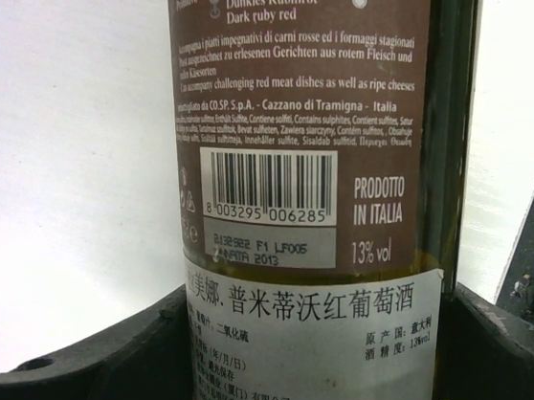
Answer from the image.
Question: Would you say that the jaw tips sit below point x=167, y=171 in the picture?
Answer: yes

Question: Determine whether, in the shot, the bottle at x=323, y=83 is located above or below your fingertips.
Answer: above

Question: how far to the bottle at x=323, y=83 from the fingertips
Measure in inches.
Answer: 3.5 in

